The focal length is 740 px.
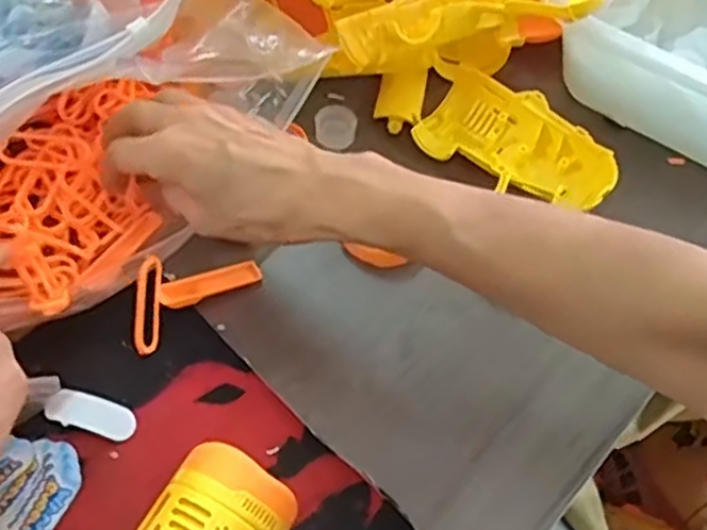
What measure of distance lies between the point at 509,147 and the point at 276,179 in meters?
0.209

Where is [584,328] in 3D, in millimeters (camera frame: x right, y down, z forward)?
(105, 29, 335)

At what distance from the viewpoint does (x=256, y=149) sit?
357 millimetres

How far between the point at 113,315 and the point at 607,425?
0.281m

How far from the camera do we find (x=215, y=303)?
0.438 m

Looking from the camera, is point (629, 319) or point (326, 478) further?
point (326, 478)

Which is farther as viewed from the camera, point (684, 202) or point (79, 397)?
point (684, 202)

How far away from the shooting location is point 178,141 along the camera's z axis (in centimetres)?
36.1

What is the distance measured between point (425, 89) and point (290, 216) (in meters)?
0.220

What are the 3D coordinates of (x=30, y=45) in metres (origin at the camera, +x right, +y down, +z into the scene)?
(-0.176, -0.120, 0.404)

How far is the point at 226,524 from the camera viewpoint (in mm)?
315

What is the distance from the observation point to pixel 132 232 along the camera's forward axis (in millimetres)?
443

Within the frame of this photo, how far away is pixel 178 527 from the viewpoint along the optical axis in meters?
0.313

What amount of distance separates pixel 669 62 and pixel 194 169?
0.288 meters

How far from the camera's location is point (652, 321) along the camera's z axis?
12.50 inches

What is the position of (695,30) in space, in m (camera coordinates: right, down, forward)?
(0.227, -0.156, 0.491)

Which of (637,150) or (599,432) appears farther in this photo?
(637,150)

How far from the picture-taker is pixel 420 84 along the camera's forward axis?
0.526 meters

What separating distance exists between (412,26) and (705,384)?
0.304 metres

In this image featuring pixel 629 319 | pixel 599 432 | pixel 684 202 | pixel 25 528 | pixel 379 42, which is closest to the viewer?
pixel 629 319

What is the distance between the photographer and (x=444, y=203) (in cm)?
33.4

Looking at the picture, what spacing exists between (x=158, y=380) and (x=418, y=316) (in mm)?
150

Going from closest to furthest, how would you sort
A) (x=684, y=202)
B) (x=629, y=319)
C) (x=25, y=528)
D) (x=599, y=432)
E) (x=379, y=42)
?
1. (x=629, y=319)
2. (x=25, y=528)
3. (x=599, y=432)
4. (x=379, y=42)
5. (x=684, y=202)
